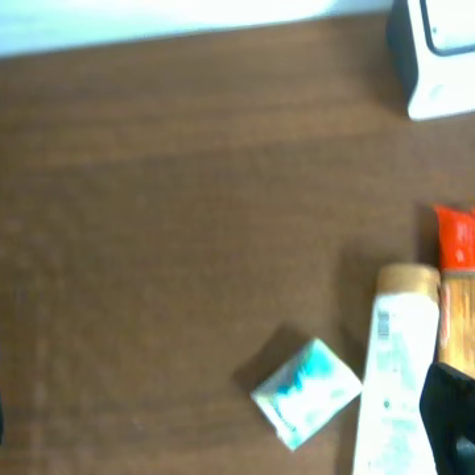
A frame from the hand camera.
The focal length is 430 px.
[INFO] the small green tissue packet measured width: 0.073 m
